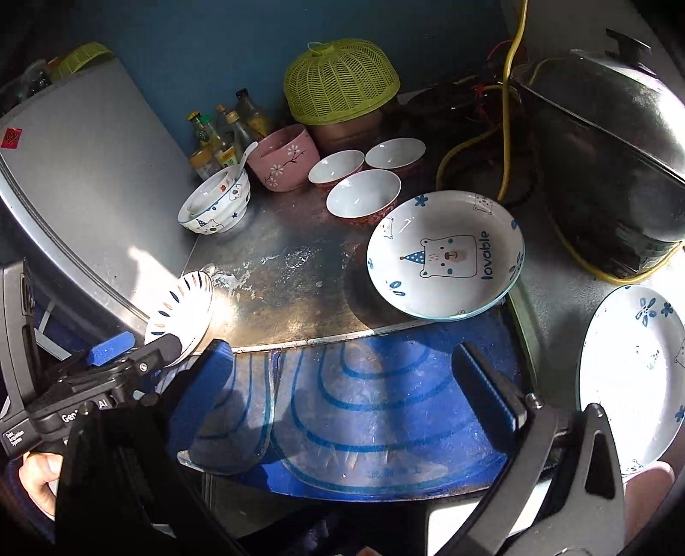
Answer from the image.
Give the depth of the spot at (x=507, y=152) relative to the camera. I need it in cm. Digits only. 22.7
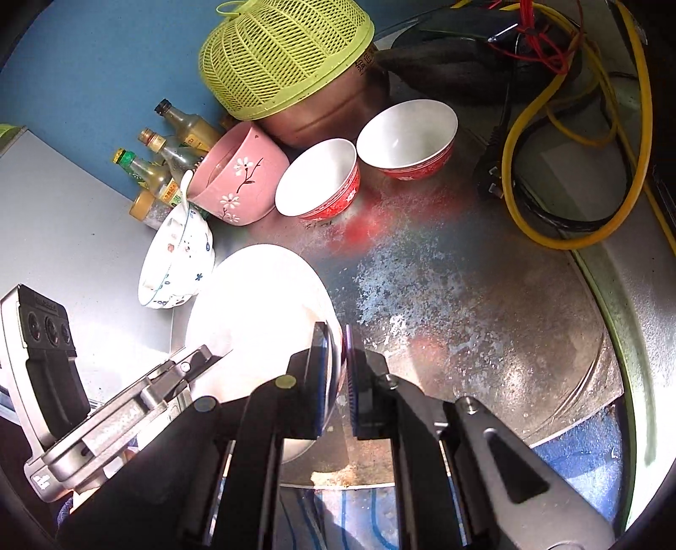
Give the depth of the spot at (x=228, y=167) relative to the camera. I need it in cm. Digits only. 28.9
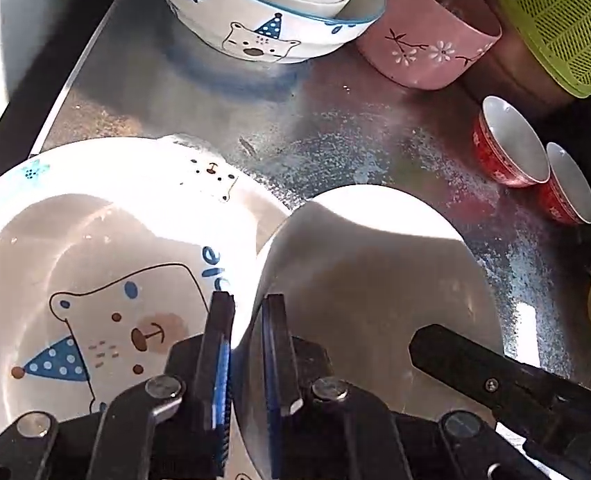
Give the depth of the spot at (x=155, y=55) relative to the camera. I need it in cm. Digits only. 29.2
